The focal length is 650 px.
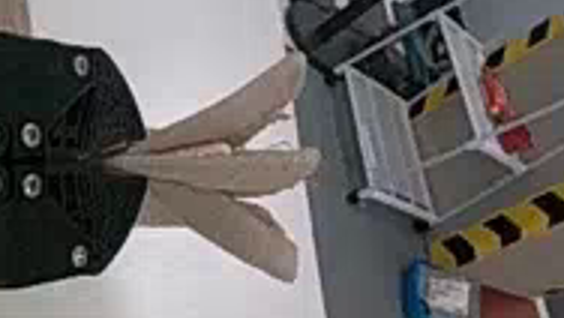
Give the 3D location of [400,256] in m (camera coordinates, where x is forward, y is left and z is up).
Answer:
(2.240, -0.417, -0.340)

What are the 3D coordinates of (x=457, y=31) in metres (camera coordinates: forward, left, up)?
(2.251, -0.625, 0.453)

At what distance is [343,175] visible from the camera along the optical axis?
2.22 metres

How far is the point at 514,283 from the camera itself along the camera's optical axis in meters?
2.61

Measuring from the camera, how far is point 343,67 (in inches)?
94.98

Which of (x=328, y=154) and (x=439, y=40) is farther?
(x=439, y=40)

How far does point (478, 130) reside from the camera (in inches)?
77.39

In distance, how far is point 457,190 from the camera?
2.34 m

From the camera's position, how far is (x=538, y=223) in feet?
6.94

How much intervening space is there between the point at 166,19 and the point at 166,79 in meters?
0.07

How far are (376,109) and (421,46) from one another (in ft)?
1.65

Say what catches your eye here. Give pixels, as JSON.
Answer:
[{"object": "towel", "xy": [229, 169]}]

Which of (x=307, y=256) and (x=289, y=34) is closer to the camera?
(x=307, y=256)

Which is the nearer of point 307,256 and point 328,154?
point 307,256

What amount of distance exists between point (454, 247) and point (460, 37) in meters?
0.76

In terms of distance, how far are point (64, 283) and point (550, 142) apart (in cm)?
201.6

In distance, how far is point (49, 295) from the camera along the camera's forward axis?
15.44 inches

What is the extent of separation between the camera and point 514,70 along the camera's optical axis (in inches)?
92.64
